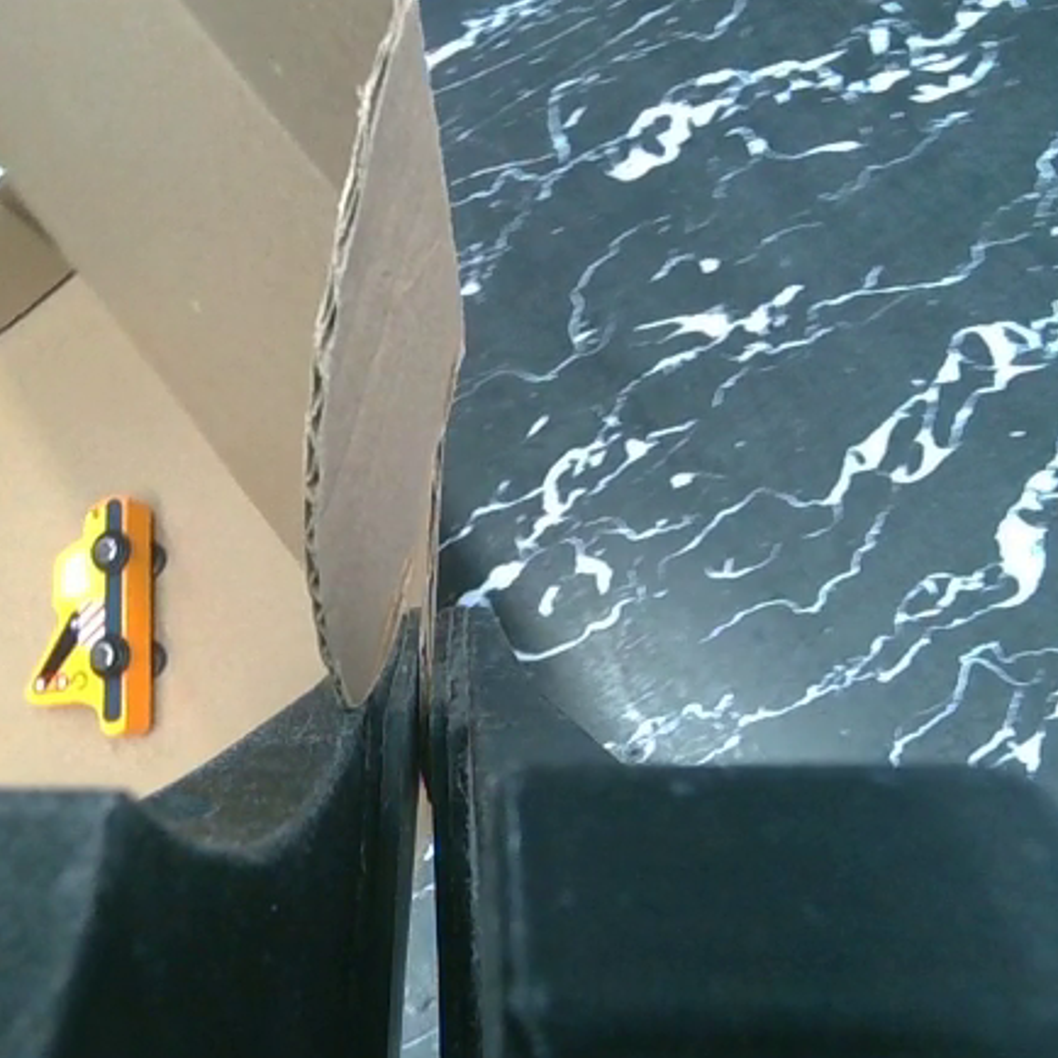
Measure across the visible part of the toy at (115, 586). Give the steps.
True span ≈ 7.8 cm
Edge pixels: (89, 705), (134, 501)
Span in the image = √((134 - 89)² + (705 - 501)²) = 209 px
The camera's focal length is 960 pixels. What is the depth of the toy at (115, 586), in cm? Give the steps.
Distance = focal length × true span / span in the image = 960 × 7.8 / 209 = 35.8 cm
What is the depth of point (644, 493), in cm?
36.4
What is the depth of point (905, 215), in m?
0.38
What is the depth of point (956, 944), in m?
0.03
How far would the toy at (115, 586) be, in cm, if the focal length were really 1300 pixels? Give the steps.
Distance = focal length × true span / span in the image = 1300 × 7.8 / 209 = 48.5 cm
